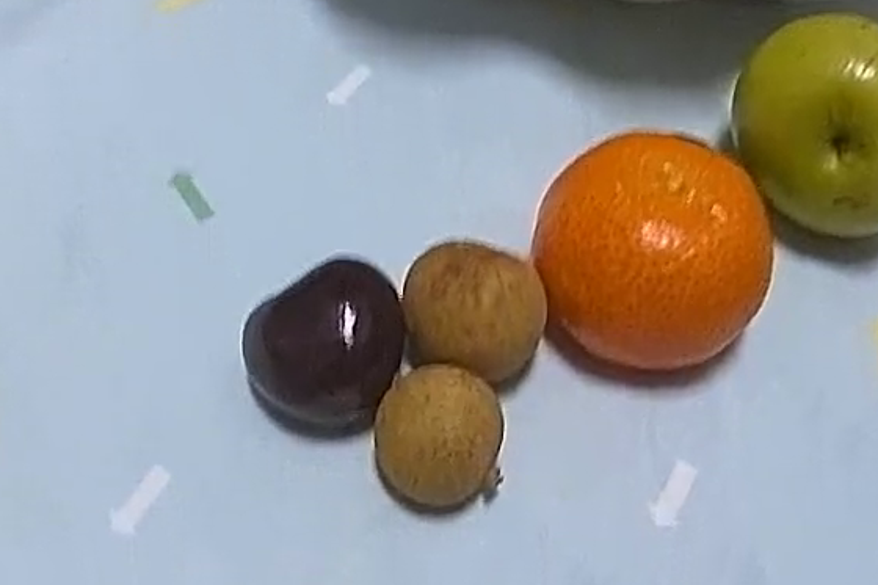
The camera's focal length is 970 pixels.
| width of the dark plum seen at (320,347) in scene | 2.7 cm |
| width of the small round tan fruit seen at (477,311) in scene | 2.6 cm |
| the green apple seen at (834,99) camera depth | 16.7 cm |
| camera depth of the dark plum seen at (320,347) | 16.2 cm |
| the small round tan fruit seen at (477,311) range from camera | 16.4 cm |
